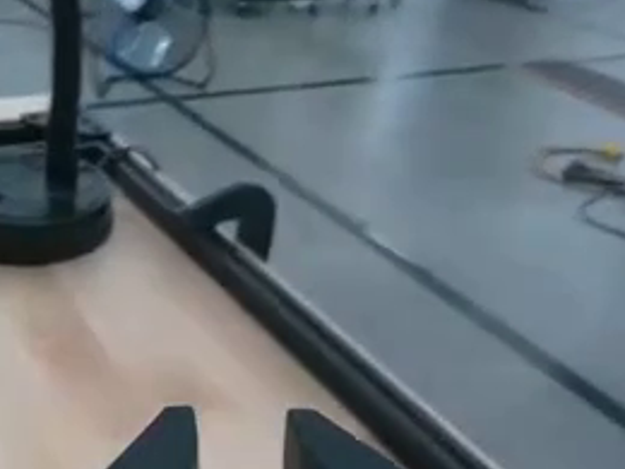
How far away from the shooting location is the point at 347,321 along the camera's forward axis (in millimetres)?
2054

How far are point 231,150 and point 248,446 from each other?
2.56m

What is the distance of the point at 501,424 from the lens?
1.80 m

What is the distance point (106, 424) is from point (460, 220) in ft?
7.90

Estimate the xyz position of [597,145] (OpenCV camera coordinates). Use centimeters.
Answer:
(114.8, -35.6, 353.7)

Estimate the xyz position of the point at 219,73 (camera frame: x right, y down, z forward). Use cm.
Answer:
(-43.8, -73.7, 364.7)

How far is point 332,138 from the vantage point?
125.62 inches

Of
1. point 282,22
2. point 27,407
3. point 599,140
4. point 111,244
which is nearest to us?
point 27,407

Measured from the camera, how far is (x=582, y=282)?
2475 mm

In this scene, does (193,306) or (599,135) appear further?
(599,135)

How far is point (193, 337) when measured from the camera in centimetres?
44.9

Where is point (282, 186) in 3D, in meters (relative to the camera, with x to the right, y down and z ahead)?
(-0.113, -0.160, 2.709)

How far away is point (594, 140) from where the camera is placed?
359.3 cm

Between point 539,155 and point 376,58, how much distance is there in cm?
116.4

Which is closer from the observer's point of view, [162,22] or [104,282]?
[104,282]

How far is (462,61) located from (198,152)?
81.17 inches

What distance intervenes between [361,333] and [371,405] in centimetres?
161.2

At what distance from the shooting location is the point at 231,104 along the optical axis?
3360 millimetres

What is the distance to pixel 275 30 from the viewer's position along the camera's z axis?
4446 mm

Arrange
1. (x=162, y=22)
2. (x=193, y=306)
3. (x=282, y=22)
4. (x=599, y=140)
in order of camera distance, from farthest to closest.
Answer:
1. (x=282, y=22)
2. (x=599, y=140)
3. (x=162, y=22)
4. (x=193, y=306)

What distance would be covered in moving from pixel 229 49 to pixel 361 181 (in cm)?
149.2

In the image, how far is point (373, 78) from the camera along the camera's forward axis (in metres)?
3.96

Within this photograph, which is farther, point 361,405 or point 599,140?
point 599,140
